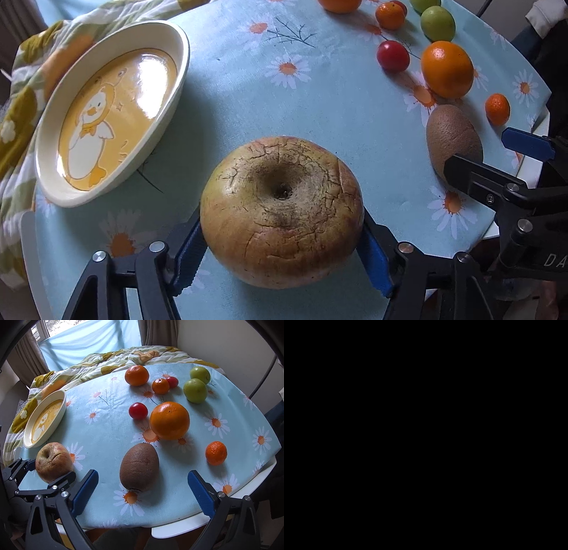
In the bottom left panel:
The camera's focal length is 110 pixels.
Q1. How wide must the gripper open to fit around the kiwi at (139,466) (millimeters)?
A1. 47mm

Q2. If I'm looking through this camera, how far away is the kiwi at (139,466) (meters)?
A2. 0.120m

